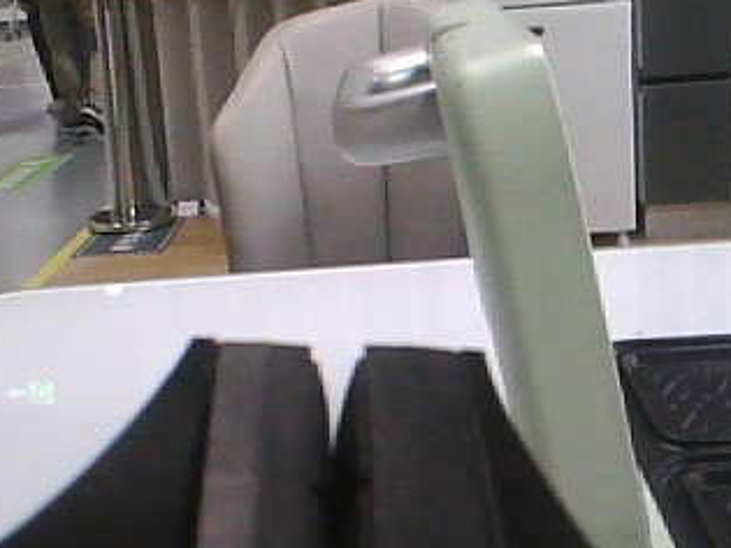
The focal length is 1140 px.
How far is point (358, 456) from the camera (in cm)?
9.5
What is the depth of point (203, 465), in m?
0.093
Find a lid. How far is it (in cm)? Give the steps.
Pixel: (500, 103)
Opposite edges: (484, 302), (595, 278)
Size in pixels = sqrt((595 - 484)**2 + (302 - 278)**2) = 114 px
True size ~ 3.5 cm
Distance from the camera = focal length * true size / size in pixels = 1140 * 3.5 / 114 = 35.0 cm
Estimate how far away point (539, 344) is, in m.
0.331
